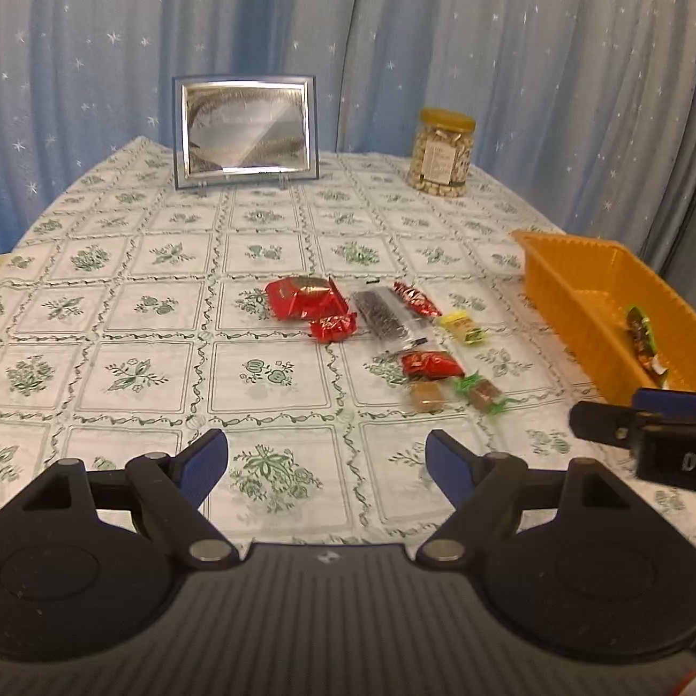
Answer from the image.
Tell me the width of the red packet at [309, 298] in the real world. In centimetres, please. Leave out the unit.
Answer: 3.7
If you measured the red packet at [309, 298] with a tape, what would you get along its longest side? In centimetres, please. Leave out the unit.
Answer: 6.5
